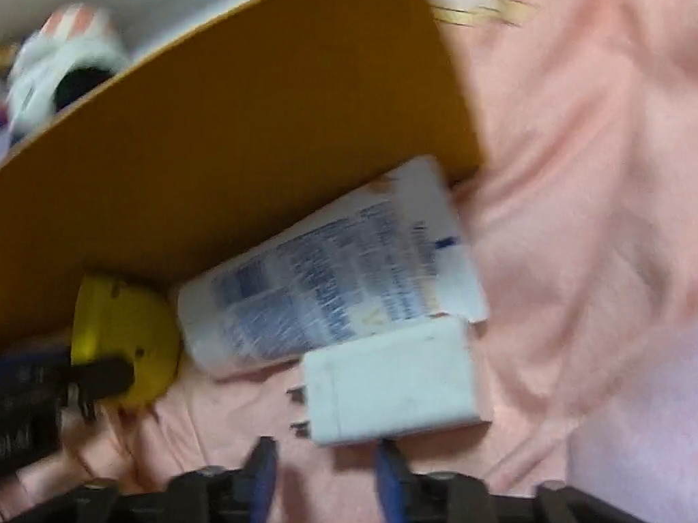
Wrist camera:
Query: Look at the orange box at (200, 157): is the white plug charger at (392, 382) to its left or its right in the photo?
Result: right
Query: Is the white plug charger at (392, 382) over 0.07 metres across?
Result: no
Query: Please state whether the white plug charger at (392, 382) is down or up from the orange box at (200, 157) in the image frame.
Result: down
